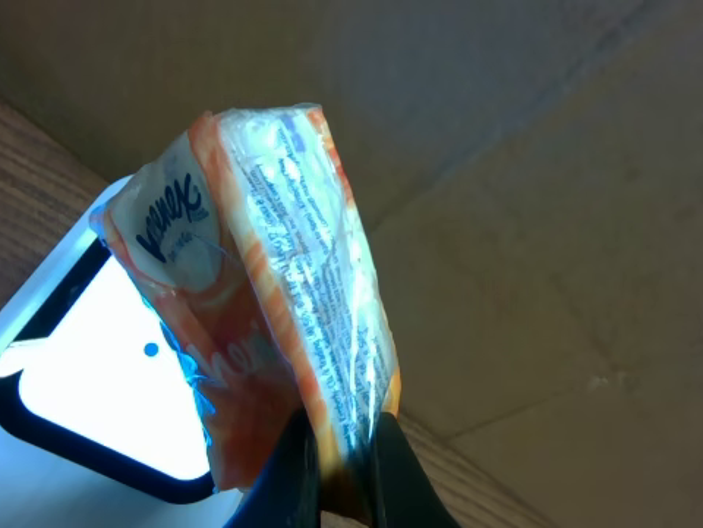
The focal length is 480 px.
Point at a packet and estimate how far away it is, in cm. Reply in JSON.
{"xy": [230, 225], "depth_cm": 7.7}
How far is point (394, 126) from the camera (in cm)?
20.5
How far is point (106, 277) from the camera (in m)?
0.15
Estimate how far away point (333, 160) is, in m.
0.09
